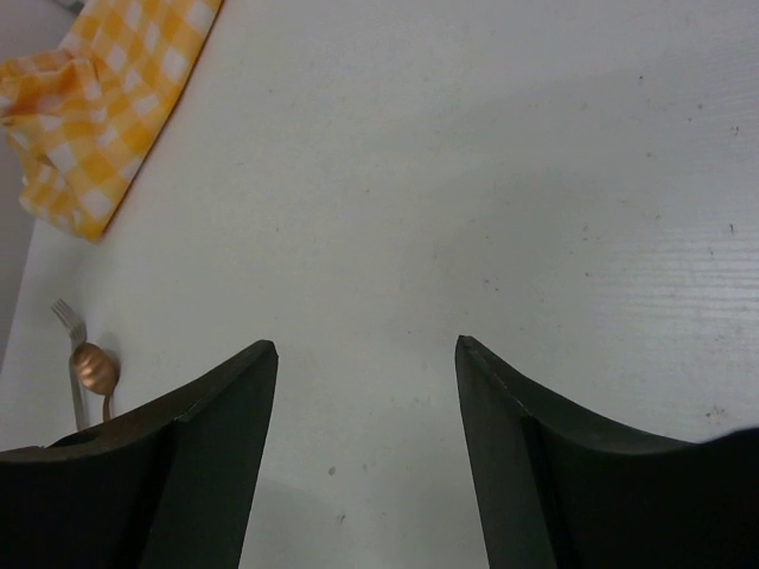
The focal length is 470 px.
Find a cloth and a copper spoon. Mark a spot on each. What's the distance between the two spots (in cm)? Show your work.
Cloth: pixel (85, 106), depth ≈ 49.3 cm
Copper spoon: pixel (96, 370), depth ≈ 41.7 cm
Offset in the image plane ≈ 27.4 cm
Depth offset = 49.3 − 41.7 = 7.6 cm
Straight-line distance = √(offset in the image plane² + depth offset²) = √(27.4² + 7.6²) = 28.4 cm
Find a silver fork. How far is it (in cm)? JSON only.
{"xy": [69, 319], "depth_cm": 48.3}
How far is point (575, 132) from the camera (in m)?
0.239
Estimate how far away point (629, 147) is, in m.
0.223
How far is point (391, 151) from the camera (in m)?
0.298
